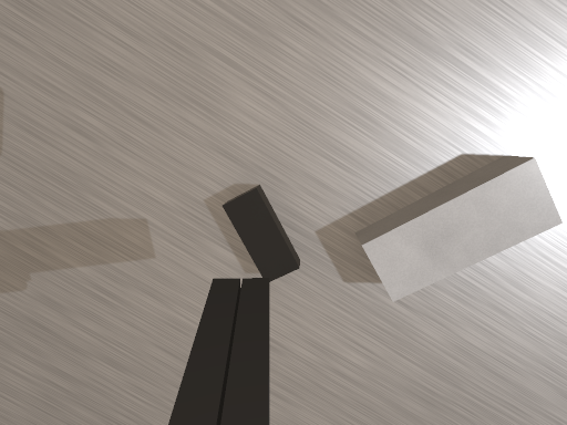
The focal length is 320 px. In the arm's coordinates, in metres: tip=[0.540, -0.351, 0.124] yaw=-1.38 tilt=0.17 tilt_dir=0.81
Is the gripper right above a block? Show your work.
Block: pixel (263, 234)
Where the gripper would land: (263, 249)
Gap right in the picture ≈ 0.000 m
Gap up in the picture ≈ 0.009 m
Picture right, in the arm's axes = (cos(yaw), sin(yaw)) = (cos(-1.38), sin(-1.38)) = (0.190, -0.982)
Picture up, in the arm's axes = (-sin(yaw), cos(yaw)) = (0.982, 0.190)
Move = gap right * picture right + gap up * picture up = 0.000 * (0.190, -0.982) + 0.009 * (0.982, 0.190) = (0.009, 0.002) m
Target = tip + move = (0.540, -0.351) + (0.009, 0.002) = (0.549, -0.349) m
Distance to move = sqrt(0.009^2 + 0.002^2) = 0.009 m
Lined up (within 0.02 m)? 0.009 < 0.02, so yes
